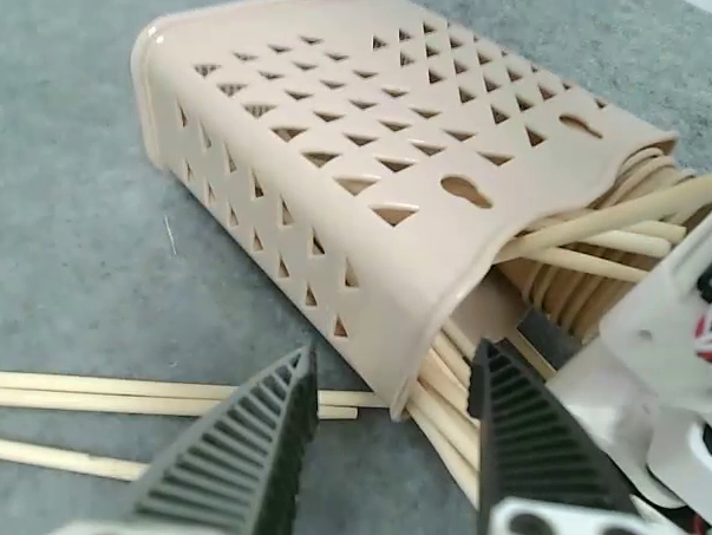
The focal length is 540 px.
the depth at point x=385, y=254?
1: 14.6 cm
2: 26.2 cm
1
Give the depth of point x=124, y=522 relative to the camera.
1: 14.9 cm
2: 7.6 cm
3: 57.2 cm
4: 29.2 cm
2
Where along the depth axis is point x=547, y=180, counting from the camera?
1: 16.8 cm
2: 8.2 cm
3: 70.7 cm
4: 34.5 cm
1
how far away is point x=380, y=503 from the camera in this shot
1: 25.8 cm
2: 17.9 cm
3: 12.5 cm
2
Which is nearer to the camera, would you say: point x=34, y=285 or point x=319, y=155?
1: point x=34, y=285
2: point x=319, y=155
2
